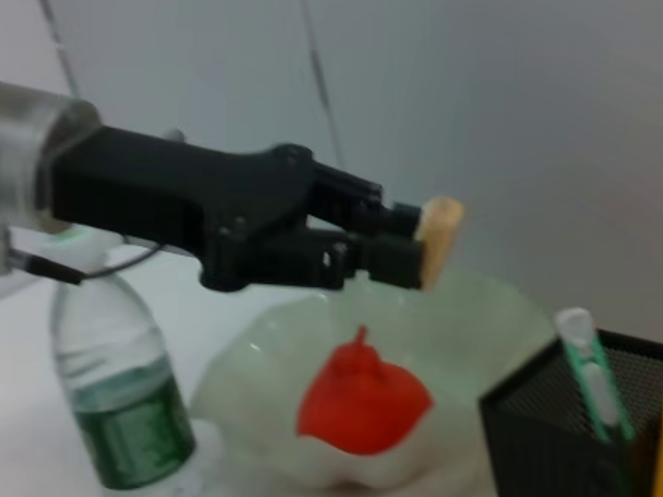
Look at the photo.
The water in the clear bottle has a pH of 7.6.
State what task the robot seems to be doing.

moving a small tan block

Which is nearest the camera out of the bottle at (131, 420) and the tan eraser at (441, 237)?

The tan eraser

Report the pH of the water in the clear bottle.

7.6

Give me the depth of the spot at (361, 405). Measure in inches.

20.3 in

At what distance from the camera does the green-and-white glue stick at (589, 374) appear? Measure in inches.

15.9 in

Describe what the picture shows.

A black robot gripper holds a small tan block above a pale-green scalloped dish with a red object in it, with a clear bottle on the left and a black mesh holder on the right.

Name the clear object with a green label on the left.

a plastic bottle

